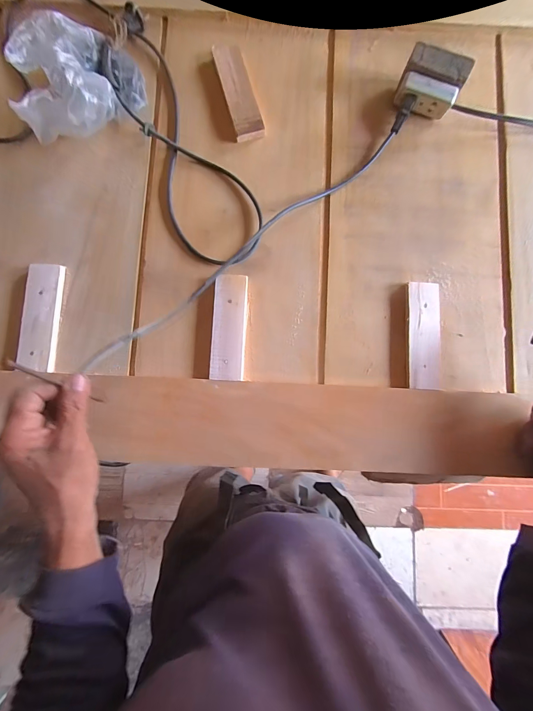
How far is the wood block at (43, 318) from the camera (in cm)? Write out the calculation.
Edges: (47, 263), (34, 370)
Real span ≈ 15.1 cm
Apparent span = √((47 − 34)² + (370 − 263)²) = 108 px
Focal length ≈ 320 px
Depth = focal length × real span / apparent span = 320 × 15.1 / 108 = 44.7 cm
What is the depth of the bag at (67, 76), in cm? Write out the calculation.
Edges: (8, 100), (146, 99)
Real span ≈ 19.3 cm
Apparent span = √((146 − 8)² + (100 − 99)²) = 138 px
Depth = focal length × real span / apparent span = 320 × 19.3 / 138 = 44.8 cm
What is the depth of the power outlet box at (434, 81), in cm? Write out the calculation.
Edges: (446, 49), (418, 116)
Real span ≈ 10.4 cm
Apparent span = √((446 − 418)² + (116 − 49)²) = 73 px
Depth = focal length × real span / apparent span = 320 × 10.4 / 73 = 45.6 cm
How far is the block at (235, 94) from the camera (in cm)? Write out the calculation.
Edges: (224, 45), (253, 139)
Real span ≈ 15.3 cm
Apparent span = √((253 − 224)² + (139 − 45)²) = 98 px
Depth = focal length × real span / apparent span = 320 × 15.3 / 98 = 50.0 cm
